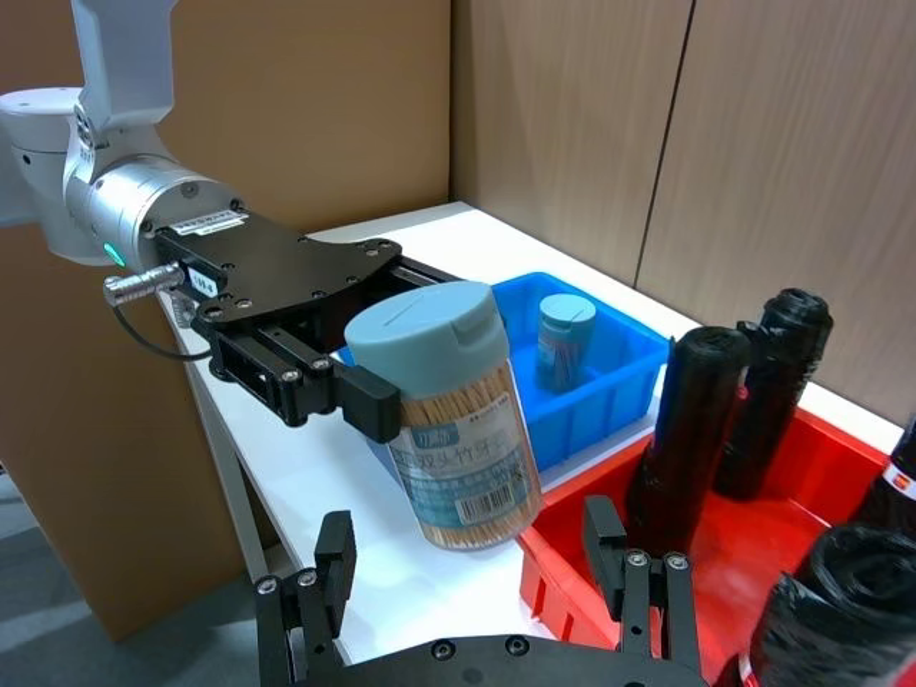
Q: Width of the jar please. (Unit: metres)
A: 0.042 m
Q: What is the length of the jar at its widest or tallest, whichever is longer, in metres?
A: 0.087 m
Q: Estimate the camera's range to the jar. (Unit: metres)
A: 0.166 m
